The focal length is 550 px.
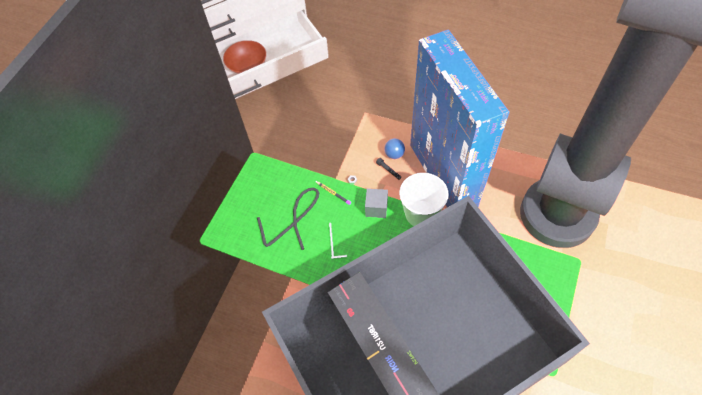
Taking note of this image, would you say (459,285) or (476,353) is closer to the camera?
(476,353)

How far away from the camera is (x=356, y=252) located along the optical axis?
3.390ft

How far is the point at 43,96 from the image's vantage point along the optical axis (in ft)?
2.598

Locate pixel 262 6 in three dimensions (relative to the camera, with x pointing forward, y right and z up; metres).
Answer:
(1.784, -0.291, 0.624)

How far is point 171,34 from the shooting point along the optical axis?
1.043 meters

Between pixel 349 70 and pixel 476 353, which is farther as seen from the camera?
pixel 349 70

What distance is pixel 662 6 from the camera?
59.7 centimetres

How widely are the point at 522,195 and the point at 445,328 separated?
0.320 meters

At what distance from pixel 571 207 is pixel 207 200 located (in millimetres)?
859

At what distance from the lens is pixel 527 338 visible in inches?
36.81

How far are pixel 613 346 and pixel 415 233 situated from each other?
1.267 ft

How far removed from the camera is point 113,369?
117.7 centimetres

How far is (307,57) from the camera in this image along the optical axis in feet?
6.265

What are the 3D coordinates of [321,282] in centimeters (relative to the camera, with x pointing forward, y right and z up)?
(87.9, -4.7, -13.7)

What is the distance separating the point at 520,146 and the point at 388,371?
1281mm

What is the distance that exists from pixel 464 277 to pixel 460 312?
6.7cm

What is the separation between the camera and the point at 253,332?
1.581m

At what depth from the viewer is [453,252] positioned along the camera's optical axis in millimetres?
1021

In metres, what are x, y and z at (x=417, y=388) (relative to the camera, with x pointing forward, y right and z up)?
(0.753, 0.092, -0.263)

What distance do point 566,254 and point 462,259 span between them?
0.194m

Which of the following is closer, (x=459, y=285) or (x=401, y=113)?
(x=459, y=285)

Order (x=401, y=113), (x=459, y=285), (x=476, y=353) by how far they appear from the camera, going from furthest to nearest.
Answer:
(x=401, y=113), (x=459, y=285), (x=476, y=353)

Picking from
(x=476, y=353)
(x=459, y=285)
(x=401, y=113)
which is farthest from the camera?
(x=401, y=113)
